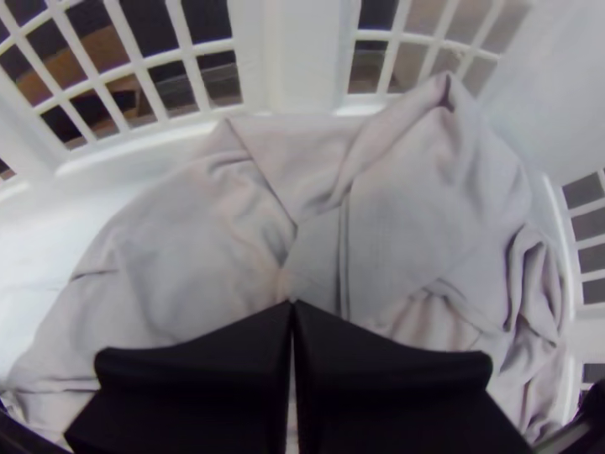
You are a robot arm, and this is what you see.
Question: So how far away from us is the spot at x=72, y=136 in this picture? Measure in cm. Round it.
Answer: 11 cm

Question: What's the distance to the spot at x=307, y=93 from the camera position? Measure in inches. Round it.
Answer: 5 in

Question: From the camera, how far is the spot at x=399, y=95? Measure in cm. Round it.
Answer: 13 cm

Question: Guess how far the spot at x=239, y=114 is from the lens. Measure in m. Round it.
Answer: 0.13 m

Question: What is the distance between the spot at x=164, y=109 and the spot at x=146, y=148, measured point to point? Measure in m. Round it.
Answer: 0.02 m

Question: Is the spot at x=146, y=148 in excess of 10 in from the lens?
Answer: No

